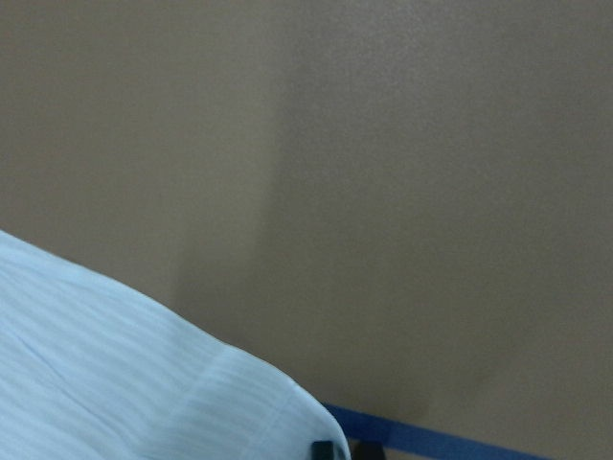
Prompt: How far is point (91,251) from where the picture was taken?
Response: 155 mm

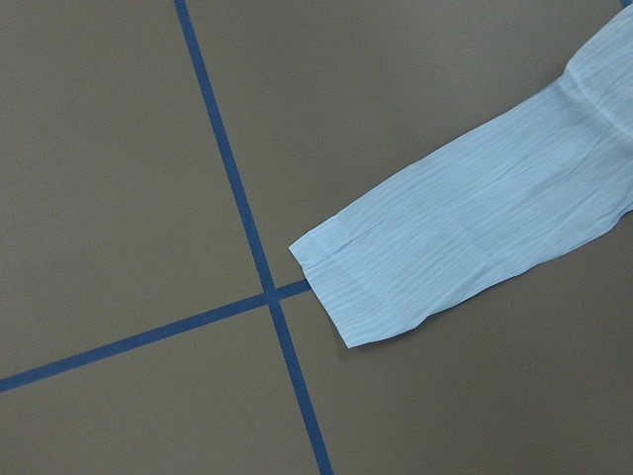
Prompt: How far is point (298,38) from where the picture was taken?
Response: 417 mm

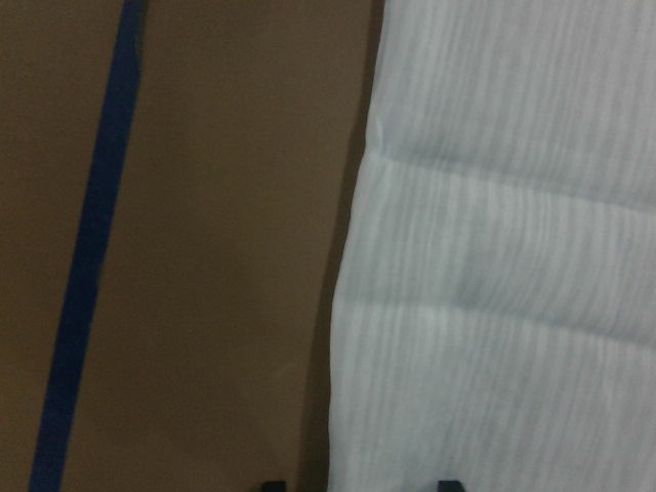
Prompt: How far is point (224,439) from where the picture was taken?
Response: 145 mm

